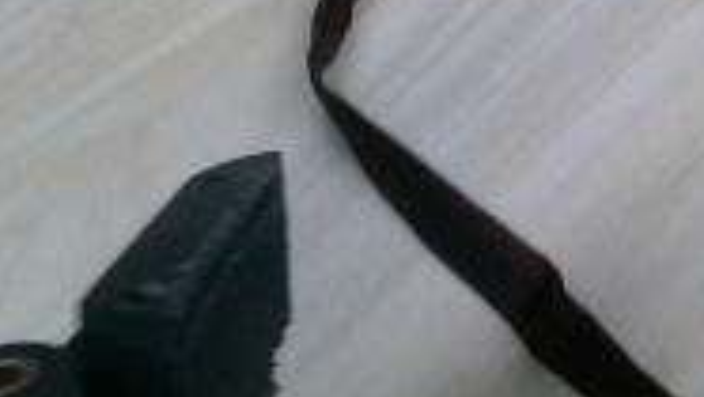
Q1. Can you tell how far pixel x=599, y=1 is from the camera? Tell me briefly.
A1. Roughly 17.6 cm.

Q2. Please tell me whether pixel x=486, y=32 or pixel x=100, y=349 is farther from the camera. Answer in a sentence.
A2. Pixel x=486, y=32, it's more distant.

Q3. What's the depth of pixel x=626, y=81 in this frame? Answer in a sentence.
A3. It's roughly 16.9 cm from the lens.

